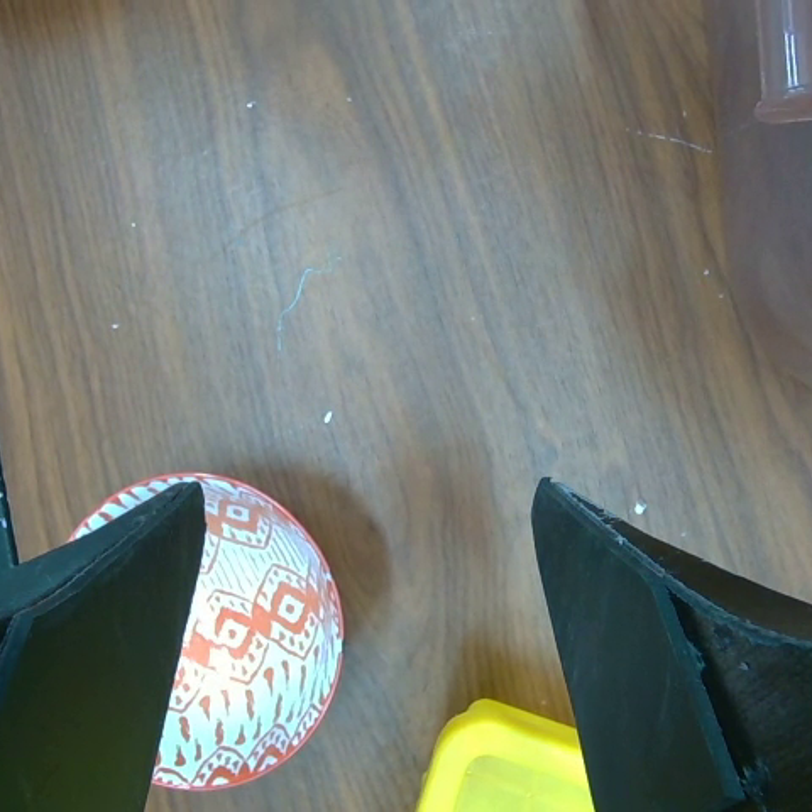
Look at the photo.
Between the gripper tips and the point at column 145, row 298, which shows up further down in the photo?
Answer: the gripper tips
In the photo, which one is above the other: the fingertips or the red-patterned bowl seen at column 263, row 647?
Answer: the fingertips
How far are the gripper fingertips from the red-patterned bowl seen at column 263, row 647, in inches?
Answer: 6.6
